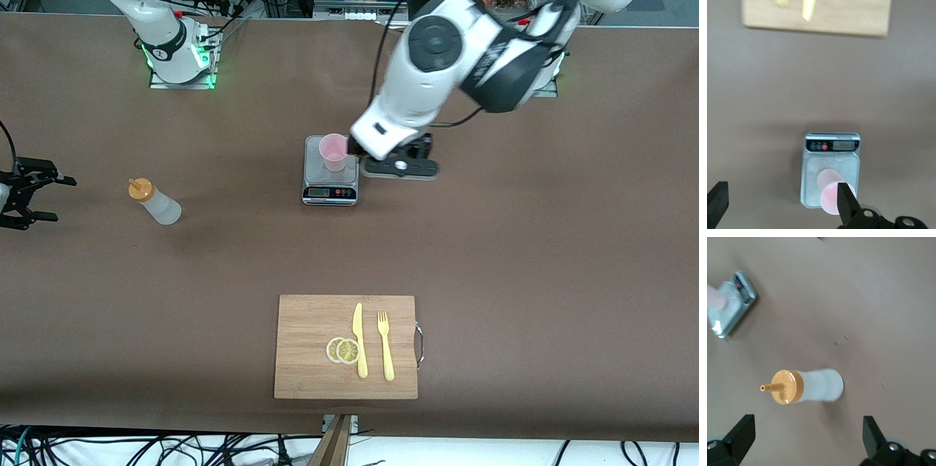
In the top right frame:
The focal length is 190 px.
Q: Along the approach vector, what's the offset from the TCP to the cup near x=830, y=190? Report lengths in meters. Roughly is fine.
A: Looks like 0.21 meters.
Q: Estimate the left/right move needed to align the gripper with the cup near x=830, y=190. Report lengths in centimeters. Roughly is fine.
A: For the cup near x=830, y=190: 8 centimeters right.
